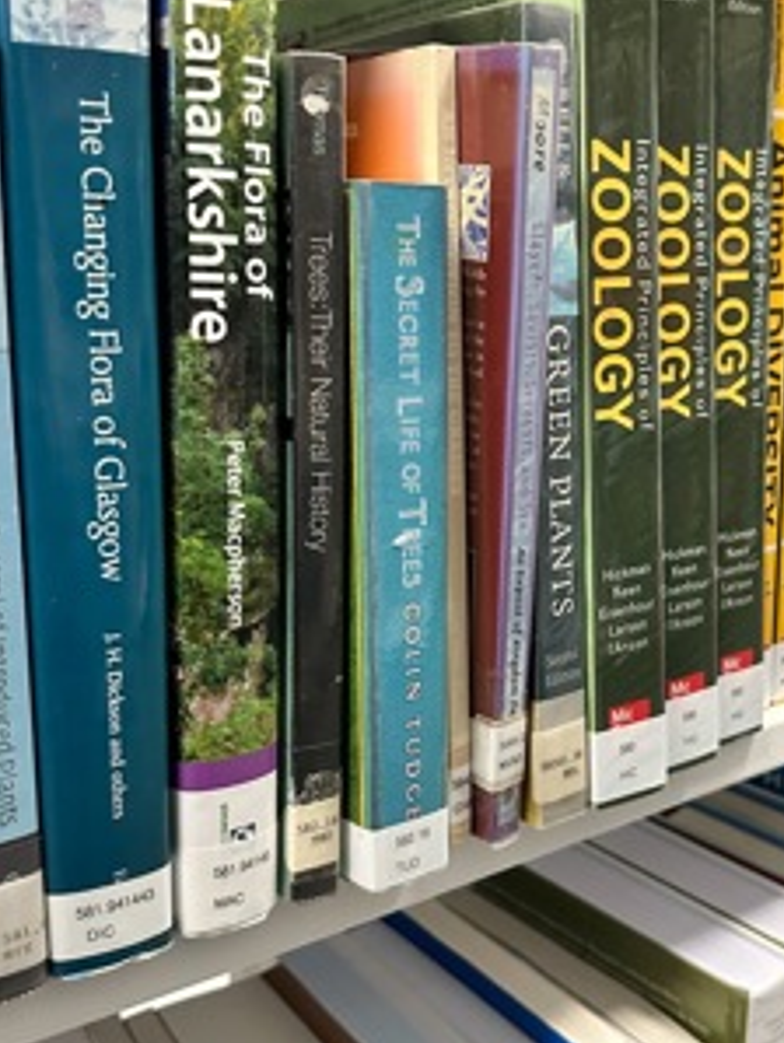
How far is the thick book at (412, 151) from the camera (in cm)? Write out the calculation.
Opposite edges: (432, 44), (452, 838)
Actual size ≈ 29.7 cm
Size in the image = √((452 − 432)² + (838 − 44)²) = 794 px
Focal length ≈ 1200 px
Distance = focal length × actual size ÷ size in the image = 1200 × 29.7 ÷ 794 = 44.9 cm
